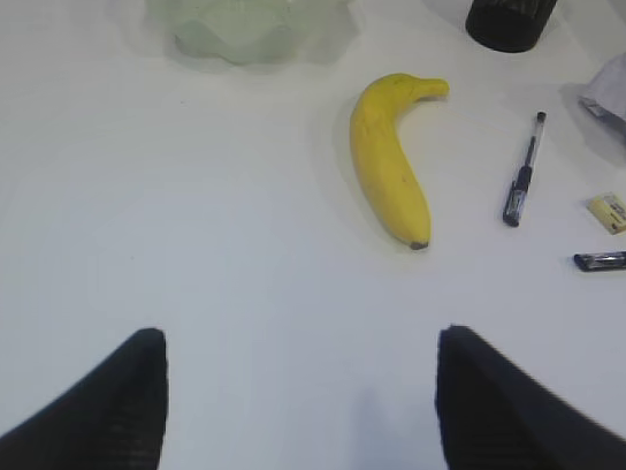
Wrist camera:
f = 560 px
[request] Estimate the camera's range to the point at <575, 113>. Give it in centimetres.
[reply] 55.8 centimetres
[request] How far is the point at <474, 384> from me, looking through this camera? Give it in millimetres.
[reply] 98 millimetres
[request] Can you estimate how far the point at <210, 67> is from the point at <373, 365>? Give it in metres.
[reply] 0.329 metres
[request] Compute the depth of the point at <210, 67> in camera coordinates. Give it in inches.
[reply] 21.3 inches
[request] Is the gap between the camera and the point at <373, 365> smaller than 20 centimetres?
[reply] No
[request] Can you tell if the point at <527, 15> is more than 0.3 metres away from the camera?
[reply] Yes
